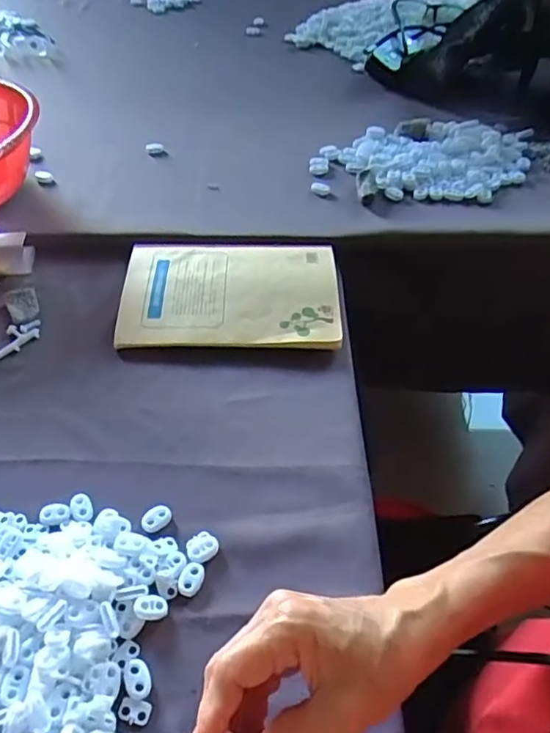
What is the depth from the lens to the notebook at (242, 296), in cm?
56.2
